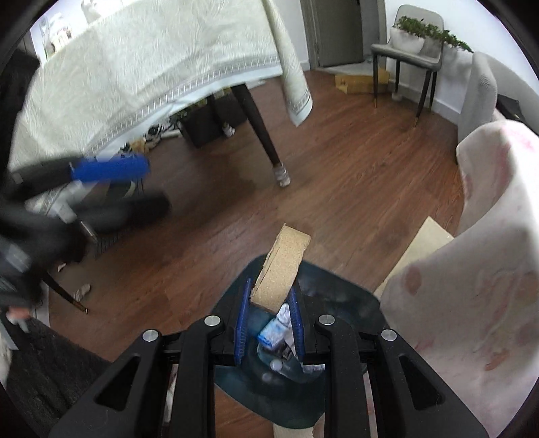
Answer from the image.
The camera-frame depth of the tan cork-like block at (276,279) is 0.11 meters.
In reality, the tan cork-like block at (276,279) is 0.02 meters wide.
